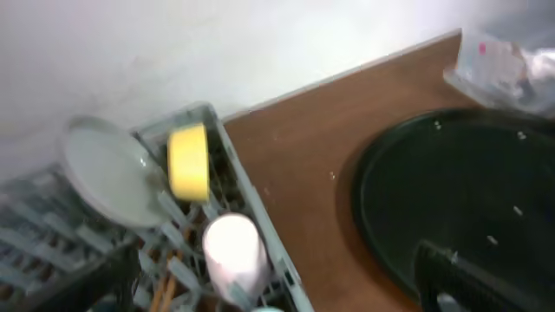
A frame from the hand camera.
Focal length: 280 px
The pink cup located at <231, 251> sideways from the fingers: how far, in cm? 4.5 left
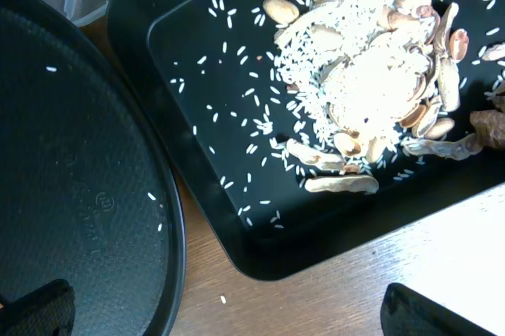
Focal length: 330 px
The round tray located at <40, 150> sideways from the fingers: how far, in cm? 13.5 left
